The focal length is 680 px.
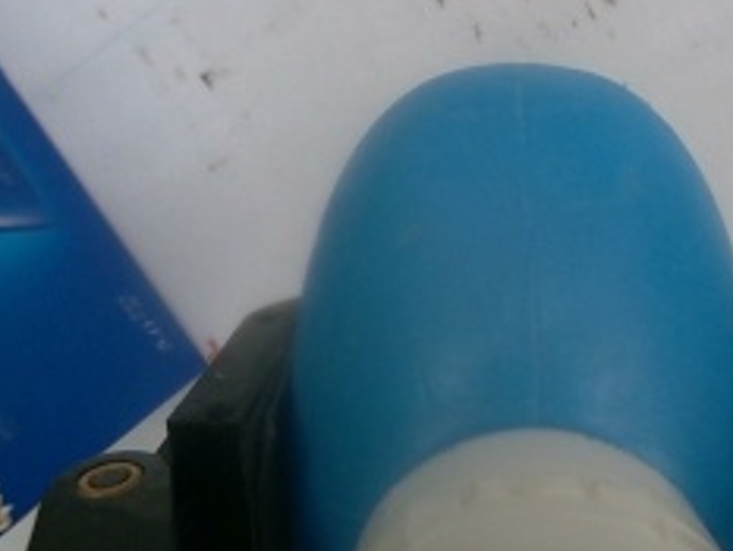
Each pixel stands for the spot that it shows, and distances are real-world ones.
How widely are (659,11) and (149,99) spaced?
249 millimetres

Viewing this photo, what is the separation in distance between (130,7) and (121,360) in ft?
0.558

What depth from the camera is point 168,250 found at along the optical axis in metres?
0.361

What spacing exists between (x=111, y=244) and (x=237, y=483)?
0.303 meters

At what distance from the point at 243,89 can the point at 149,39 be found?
0.168 feet

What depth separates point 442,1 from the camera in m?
0.323

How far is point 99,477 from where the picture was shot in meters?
0.072

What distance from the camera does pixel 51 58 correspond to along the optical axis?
1.154ft

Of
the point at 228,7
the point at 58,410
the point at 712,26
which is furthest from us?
the point at 228,7

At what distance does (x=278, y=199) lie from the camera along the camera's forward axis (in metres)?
0.350

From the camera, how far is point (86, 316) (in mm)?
303

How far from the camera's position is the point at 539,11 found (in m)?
0.318

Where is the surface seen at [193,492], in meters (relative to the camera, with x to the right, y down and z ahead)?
(-0.018, 0.023, 0.073)

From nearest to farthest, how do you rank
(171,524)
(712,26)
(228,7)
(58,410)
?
(171,524), (58,410), (712,26), (228,7)

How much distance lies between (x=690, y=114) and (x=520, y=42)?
0.089 metres

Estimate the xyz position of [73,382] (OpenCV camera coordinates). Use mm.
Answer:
(-112, 42, 272)

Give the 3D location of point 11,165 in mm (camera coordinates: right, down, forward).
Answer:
(-154, -48, 314)

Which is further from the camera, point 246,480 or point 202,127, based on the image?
point 202,127

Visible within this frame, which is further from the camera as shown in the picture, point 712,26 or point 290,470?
point 712,26

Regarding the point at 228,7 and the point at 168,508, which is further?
the point at 228,7

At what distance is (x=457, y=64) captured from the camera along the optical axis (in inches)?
12.85

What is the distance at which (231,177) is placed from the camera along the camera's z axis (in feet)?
1.150
